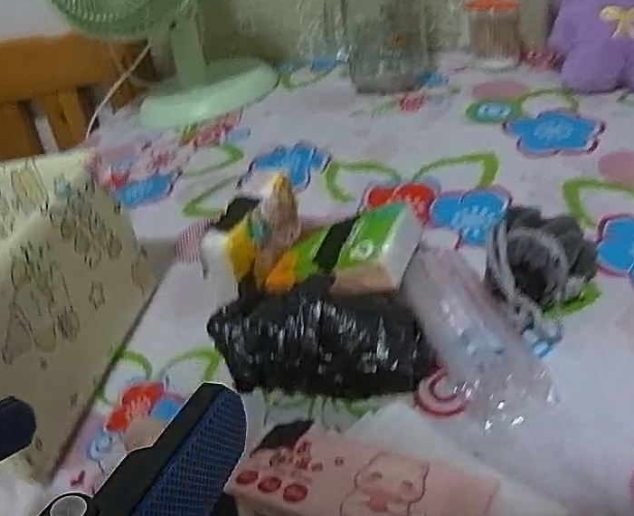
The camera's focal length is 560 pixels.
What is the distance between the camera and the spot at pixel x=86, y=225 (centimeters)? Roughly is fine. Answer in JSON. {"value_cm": 28}
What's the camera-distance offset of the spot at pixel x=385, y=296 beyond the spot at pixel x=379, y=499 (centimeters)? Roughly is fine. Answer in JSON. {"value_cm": 9}
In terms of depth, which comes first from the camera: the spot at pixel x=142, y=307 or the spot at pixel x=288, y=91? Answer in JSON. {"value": "spot at pixel x=142, y=307"}
